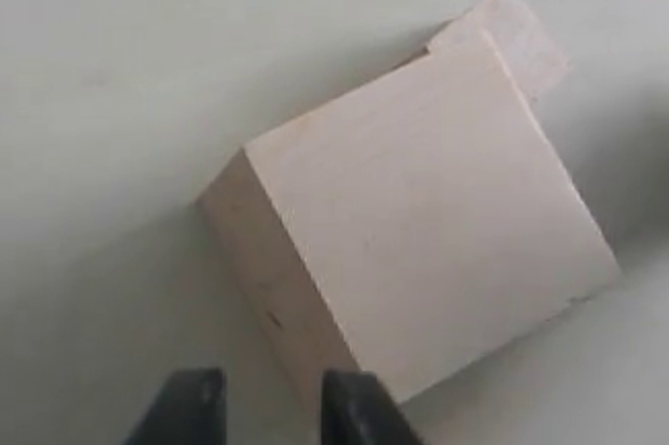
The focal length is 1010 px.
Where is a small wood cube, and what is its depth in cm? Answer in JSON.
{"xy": [404, 227], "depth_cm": 26.5}
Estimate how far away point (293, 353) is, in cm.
30.1
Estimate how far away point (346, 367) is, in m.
0.263
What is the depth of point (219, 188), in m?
0.305
